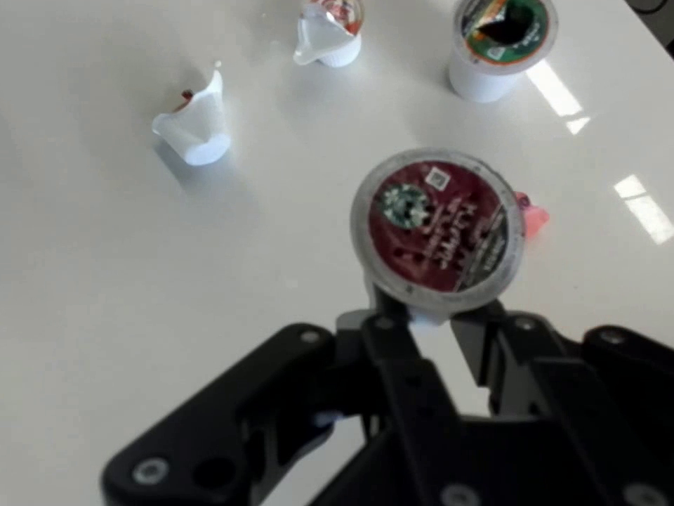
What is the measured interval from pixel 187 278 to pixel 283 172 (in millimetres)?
79

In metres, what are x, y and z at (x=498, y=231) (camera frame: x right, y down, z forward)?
(0.044, -0.006, 0.143)

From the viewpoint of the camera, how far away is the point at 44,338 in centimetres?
28.2

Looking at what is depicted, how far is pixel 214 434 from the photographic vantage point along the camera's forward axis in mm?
91

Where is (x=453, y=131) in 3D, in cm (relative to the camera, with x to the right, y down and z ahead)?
(6.4, -6.7, 28.4)

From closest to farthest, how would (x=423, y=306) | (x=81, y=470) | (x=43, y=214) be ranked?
(x=423, y=306) → (x=81, y=470) → (x=43, y=214)

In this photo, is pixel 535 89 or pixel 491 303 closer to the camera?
pixel 491 303

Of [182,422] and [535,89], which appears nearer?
[182,422]

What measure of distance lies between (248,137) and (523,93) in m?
0.155

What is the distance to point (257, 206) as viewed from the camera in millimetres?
285

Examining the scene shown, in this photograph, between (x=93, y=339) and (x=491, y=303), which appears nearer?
(x=491, y=303)

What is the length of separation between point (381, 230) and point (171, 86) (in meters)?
0.209

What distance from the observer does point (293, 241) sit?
0.281 m

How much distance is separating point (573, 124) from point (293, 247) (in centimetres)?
16.6

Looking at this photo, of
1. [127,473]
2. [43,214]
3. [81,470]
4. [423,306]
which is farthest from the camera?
[43,214]

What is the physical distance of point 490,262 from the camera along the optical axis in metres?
0.141

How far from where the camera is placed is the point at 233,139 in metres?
0.292

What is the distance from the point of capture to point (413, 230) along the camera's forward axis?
144 mm

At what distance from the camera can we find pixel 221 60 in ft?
0.981

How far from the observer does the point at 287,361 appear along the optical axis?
0.368 feet

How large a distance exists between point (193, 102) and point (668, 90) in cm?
25.5

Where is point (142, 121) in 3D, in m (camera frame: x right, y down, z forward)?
(-0.112, -0.076, 0.296)
